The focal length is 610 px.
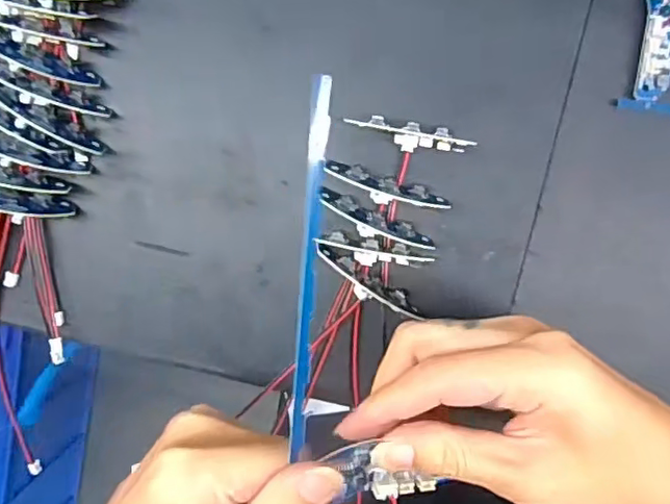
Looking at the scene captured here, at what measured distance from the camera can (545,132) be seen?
0.994ft

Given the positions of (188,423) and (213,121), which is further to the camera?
(213,121)

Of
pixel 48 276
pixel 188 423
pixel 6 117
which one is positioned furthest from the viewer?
pixel 48 276

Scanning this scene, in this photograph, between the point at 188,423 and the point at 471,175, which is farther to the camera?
the point at 471,175

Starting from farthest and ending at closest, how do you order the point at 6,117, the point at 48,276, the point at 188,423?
1. the point at 48,276
2. the point at 6,117
3. the point at 188,423

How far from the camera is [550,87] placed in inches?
11.89

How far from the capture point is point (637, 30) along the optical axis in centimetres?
29.4

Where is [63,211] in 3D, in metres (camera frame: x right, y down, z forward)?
(-0.139, -0.020, 0.311)

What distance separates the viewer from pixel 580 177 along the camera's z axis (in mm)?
305

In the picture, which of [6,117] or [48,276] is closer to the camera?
[6,117]

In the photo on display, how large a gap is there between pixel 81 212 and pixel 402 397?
0.20 metres

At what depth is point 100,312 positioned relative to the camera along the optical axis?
1.080 ft

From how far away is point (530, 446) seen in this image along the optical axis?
0.22 metres

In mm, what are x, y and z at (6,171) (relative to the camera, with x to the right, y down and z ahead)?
(-161, -40, 299)

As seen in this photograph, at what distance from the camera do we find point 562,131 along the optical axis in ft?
0.99

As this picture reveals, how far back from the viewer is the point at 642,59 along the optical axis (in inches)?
11.56

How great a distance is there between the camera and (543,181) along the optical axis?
1.003 feet

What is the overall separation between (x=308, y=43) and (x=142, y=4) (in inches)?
3.45

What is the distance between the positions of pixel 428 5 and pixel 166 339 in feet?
0.72

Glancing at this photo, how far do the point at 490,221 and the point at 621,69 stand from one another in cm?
9.6

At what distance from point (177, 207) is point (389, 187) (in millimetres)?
112

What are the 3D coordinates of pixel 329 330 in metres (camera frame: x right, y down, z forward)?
(-0.003, 0.041, 0.318)

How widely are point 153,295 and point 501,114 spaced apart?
0.672ft
